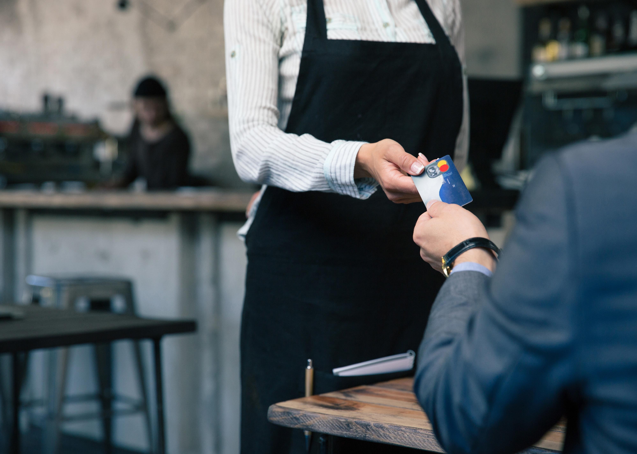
20 centimetres wide hole, the blue credit card at (442, 183) pass or not
(a) Yes (b) No
-> (a)
Roughly how long would you say the wristwatch is?
(a) 18 centimetres (b) 6 centimetres (c) 10 centimetres
-> (b)
Please tell me how long the pen is.
(a) 62 centimetres (b) 7 centimetres (c) 29 centimetres (d) 14 centimetres
-> (d)
I'd like to know the width of the shirt cuff at (346, 171).
(a) 23 centimetres (b) 41 centimetres (c) 8 centimetres (d) 13 centimetres
-> (c)
Could you work out the distance between the blue credit card at (442, 183) and the pen at (307, 395)?
(a) 46 centimetres (b) 89 centimetres (c) 13 centimetres (d) 24 centimetres
-> (a)
The blue credit card at (442, 183) or the pen: which one is farther away from the camera?
(a) the blue credit card (b) the pen
-> (b)
